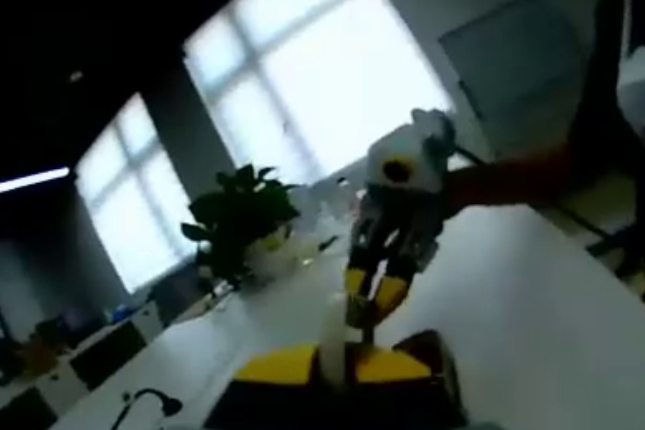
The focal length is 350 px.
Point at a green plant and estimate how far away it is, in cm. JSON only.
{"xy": [237, 213], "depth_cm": 103.6}
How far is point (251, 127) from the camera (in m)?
2.73
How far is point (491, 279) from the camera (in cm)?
36.5
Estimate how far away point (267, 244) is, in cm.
98.4
